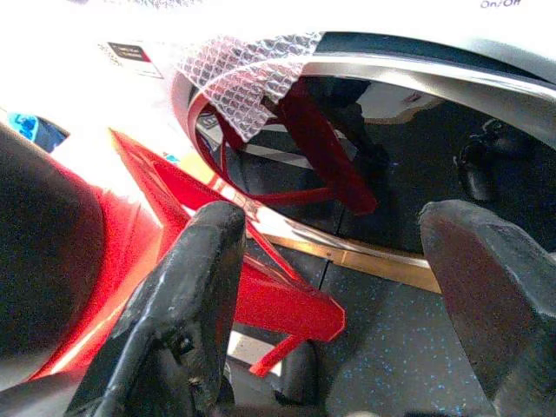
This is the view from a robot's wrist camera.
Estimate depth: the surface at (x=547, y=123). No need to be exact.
It's 21 centimetres away.
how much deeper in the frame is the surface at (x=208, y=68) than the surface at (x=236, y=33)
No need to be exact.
Something like 6 centimetres.
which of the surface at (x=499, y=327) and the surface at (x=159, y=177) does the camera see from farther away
Farther: the surface at (x=159, y=177)
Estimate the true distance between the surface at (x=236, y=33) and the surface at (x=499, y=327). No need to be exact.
Straight line: 23 centimetres.
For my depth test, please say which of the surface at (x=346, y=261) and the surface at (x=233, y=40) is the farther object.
That's the surface at (x=346, y=261).
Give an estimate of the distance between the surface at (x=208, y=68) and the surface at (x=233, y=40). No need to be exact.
They're about 5 centimetres apart.
